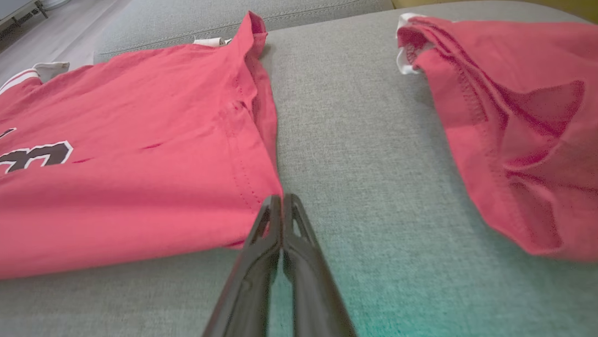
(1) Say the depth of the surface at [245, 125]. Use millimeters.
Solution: 149 mm
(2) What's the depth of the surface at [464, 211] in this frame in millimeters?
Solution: 124 mm
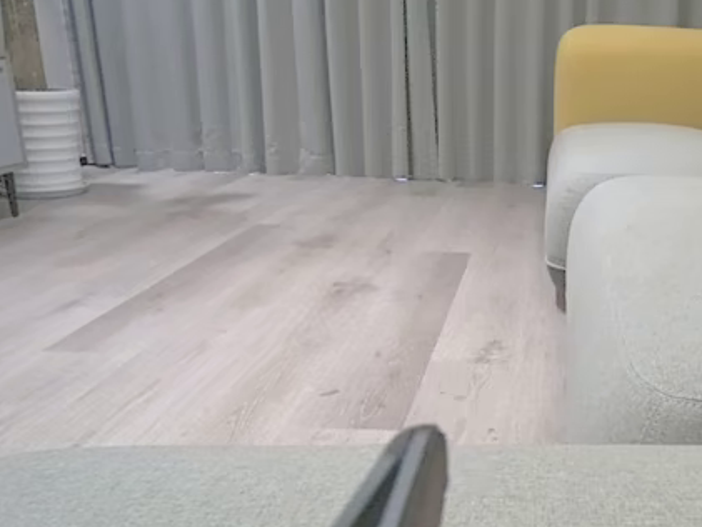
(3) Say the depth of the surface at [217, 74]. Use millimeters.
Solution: 3810 mm
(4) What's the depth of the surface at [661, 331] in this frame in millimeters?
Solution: 678 mm
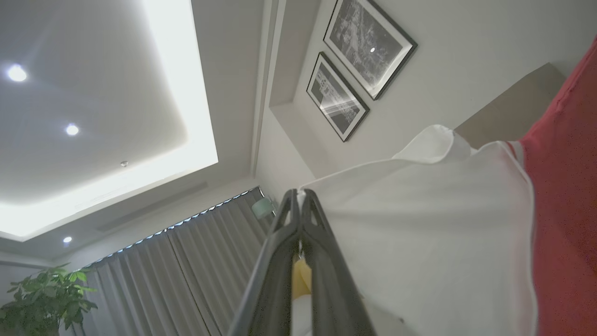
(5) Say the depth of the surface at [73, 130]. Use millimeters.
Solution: 1745 mm
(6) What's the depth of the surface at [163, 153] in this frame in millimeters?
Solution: 2555 mm
